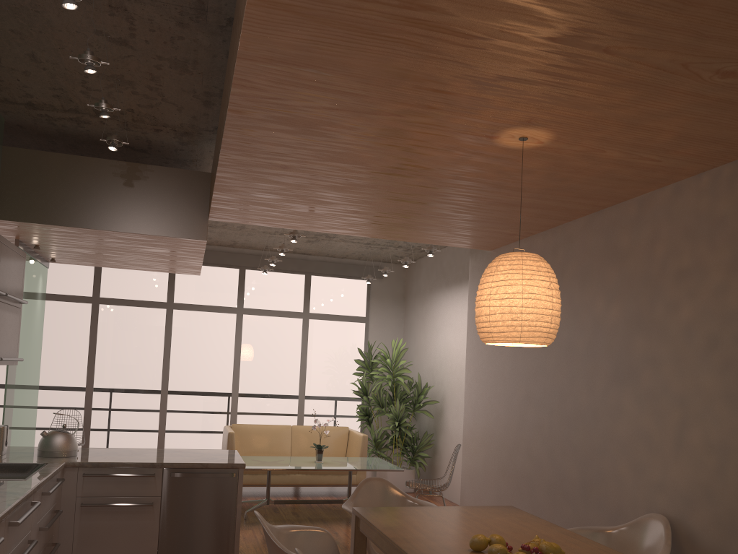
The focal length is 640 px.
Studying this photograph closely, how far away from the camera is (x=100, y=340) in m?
9.06

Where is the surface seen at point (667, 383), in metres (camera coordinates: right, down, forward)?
(1.74, 0.62, 3.67)

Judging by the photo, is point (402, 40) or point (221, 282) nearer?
point (402, 40)

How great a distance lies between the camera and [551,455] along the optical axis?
4712mm

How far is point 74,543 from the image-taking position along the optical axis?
13.4 feet

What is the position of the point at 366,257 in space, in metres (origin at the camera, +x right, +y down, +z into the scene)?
(-0.03, -0.30, 10.04)

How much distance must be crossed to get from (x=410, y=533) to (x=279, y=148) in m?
2.14

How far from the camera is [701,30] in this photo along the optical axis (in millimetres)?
2245

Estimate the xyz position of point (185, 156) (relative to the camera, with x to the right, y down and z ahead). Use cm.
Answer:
(-160, -104, 567)

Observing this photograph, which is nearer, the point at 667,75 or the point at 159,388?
the point at 667,75

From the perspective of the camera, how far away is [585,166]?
3.62m

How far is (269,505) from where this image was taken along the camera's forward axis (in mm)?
7163

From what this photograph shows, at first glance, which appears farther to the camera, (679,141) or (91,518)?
(91,518)

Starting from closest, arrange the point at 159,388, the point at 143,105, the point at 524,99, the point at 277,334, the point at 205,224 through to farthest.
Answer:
the point at 524,99
the point at 143,105
the point at 205,224
the point at 159,388
the point at 277,334

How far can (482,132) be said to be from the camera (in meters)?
3.21

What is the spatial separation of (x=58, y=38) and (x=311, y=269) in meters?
6.45

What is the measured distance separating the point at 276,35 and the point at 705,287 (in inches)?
103

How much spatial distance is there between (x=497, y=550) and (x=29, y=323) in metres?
5.34

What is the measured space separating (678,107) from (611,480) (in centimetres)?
237

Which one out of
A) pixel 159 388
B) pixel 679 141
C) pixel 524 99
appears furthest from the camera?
pixel 159 388

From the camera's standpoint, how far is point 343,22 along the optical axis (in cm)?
230

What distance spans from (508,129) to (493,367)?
3.03m

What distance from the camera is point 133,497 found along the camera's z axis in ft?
13.9
